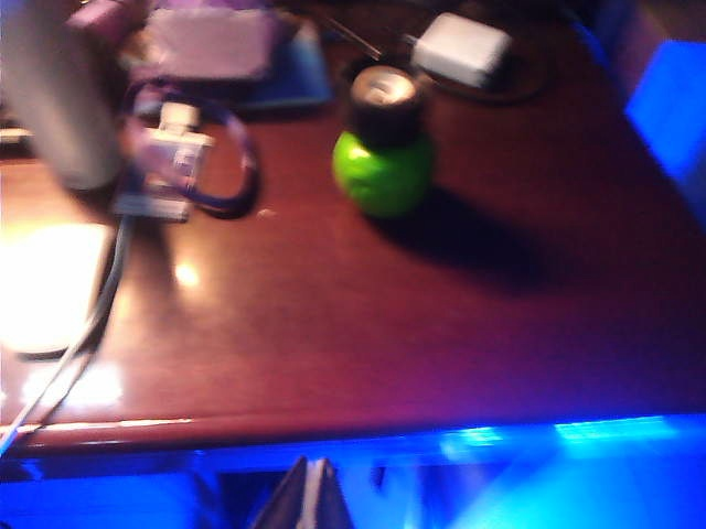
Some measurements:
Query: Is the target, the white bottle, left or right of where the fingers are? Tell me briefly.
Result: Hmm, left.
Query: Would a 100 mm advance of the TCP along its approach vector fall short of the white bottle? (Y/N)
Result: Y
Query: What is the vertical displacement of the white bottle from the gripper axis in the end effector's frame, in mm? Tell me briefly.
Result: Should be 17 mm up.
